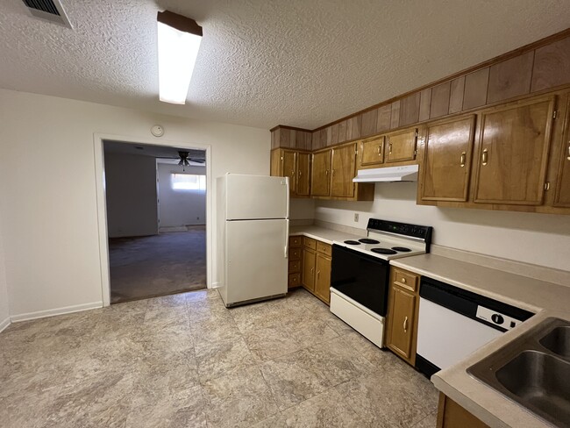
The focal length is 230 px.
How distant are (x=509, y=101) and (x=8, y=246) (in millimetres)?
4680

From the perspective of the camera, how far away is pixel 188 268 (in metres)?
4.31

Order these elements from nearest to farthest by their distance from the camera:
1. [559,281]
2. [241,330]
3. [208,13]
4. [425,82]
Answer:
1. [208,13]
2. [559,281]
3. [425,82]
4. [241,330]

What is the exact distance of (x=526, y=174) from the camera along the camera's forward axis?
149 cm

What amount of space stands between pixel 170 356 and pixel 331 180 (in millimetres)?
2673

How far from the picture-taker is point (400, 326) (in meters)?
2.02

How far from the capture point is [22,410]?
5.00 feet

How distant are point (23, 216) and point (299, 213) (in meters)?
3.42

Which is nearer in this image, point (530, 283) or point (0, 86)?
point (530, 283)

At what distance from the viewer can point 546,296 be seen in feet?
4.52

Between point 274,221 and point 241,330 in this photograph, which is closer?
point 241,330

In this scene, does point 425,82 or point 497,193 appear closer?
point 497,193

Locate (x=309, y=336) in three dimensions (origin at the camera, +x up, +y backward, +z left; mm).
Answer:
(-1256, -2387, -257)

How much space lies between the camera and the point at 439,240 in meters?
2.26

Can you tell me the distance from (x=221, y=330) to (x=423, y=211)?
8.03ft

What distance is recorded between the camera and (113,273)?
13.1ft

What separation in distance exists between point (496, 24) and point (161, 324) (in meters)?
3.63

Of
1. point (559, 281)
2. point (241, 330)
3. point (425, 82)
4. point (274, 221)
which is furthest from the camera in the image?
point (274, 221)

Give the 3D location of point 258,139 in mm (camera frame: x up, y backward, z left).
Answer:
(1148, -3602, 414)

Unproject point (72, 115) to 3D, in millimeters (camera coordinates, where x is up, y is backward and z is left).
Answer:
(1103, -2598, 2377)

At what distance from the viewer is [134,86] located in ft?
7.28

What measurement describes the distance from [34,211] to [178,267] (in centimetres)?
222

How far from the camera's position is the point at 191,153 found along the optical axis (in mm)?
6312
